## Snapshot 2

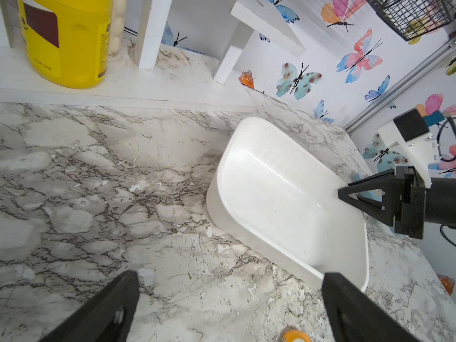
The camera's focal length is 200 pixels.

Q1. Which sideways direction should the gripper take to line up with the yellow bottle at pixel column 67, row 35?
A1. Left.

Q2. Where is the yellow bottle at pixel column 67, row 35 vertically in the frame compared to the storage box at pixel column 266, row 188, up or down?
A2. Up.

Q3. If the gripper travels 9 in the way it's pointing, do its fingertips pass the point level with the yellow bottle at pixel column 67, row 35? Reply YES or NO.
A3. YES.

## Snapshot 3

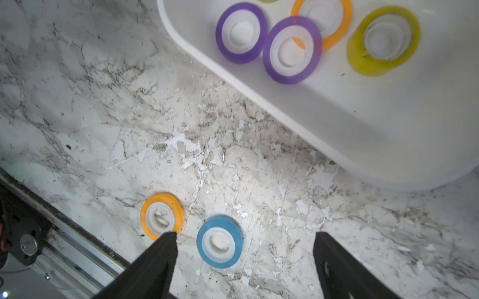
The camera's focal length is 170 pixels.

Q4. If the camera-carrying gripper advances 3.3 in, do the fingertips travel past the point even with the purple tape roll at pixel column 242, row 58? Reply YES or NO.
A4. NO.

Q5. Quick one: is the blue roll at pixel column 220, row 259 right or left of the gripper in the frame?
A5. Left.

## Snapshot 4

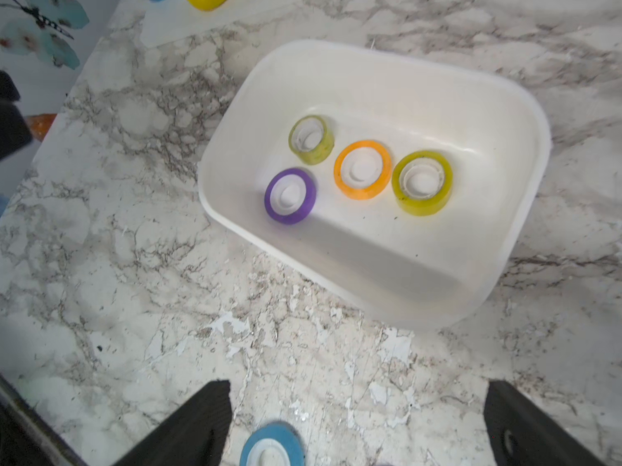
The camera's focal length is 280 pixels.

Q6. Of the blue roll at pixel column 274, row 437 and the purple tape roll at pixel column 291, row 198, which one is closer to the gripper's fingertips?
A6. The blue roll.

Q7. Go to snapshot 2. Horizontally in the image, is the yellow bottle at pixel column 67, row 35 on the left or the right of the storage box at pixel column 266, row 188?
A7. Left.

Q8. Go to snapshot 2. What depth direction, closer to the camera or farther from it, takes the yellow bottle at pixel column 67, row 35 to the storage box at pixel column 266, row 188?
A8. Farther.

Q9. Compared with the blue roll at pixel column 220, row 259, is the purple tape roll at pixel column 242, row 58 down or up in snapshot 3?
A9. Up.

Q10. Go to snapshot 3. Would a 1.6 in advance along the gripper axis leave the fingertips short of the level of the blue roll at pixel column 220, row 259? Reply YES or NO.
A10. YES.

